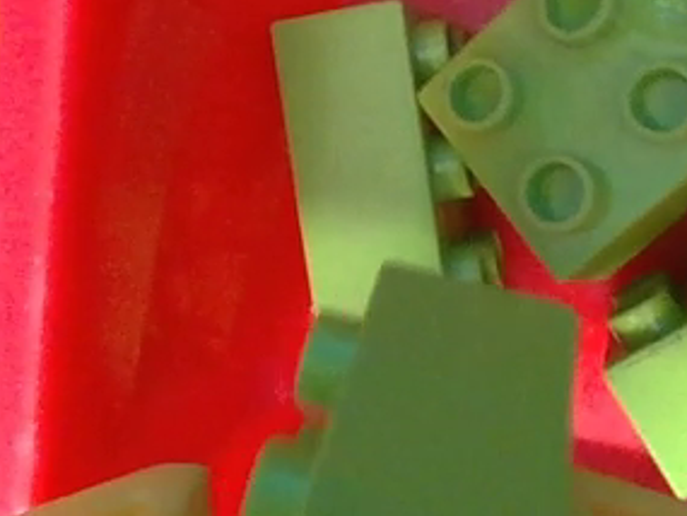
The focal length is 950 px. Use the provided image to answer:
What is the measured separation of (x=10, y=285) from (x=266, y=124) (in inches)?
1.99

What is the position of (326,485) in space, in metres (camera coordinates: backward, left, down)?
(-0.071, 0.001, 0.017)

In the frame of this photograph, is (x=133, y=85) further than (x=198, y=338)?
No

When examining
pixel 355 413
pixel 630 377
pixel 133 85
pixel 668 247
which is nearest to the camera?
pixel 355 413

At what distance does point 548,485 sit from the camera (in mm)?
72

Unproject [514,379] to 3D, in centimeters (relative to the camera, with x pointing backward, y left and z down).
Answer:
(-7.8, -1.4, 1.0)

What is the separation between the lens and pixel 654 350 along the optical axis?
0.400 feet

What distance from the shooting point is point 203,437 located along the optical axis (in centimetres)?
13.4

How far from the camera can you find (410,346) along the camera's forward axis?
8.0cm

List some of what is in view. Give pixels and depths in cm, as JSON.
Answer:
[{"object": "light-green plastic brick", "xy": [415, 488], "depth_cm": 7.2}]

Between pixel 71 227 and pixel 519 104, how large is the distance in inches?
2.16

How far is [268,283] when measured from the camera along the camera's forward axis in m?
0.145

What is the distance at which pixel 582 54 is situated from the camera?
0.363ft

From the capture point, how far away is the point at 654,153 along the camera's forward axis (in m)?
0.109

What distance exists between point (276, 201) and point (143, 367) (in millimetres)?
38

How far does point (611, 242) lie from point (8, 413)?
0.070 m

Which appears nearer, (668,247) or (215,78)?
(215,78)

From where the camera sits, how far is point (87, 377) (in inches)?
4.13
